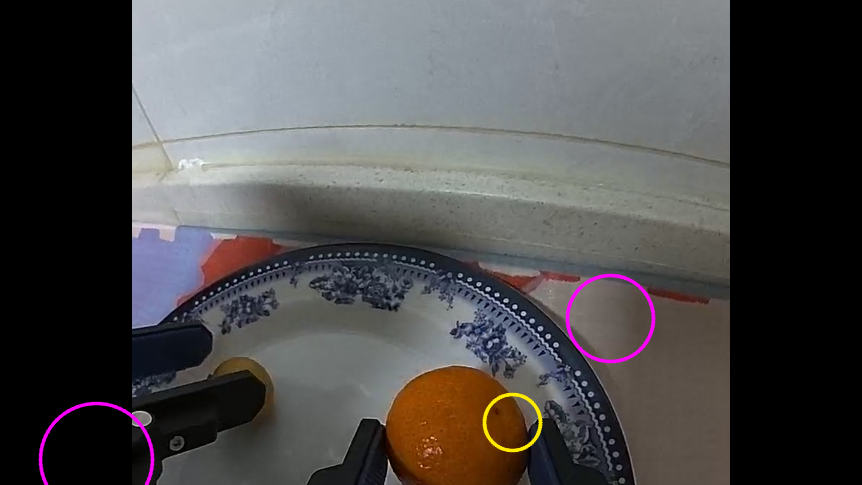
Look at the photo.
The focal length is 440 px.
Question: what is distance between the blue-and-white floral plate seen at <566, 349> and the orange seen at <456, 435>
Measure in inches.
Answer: 2.3 inches or so.

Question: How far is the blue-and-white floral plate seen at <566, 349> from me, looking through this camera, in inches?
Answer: That's 5.6 inches.

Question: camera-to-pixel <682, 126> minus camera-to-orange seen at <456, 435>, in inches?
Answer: It's 1.2 inches deeper.

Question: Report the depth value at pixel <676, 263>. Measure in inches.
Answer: Around 6.0 inches.

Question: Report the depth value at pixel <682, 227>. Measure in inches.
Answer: Roughly 5.6 inches.

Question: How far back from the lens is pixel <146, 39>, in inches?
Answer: The camera is 6.6 inches from pixel <146, 39>.

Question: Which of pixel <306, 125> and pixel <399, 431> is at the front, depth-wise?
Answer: It's pixel <399, 431>.

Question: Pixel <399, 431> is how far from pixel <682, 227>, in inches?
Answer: It comes to 4.7 inches.

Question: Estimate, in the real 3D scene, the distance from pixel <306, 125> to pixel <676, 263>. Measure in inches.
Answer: Roughly 6.4 inches in a straight line.

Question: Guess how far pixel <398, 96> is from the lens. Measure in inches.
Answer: Looks like 6.4 inches.

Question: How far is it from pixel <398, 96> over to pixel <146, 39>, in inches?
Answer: About 5.3 inches.

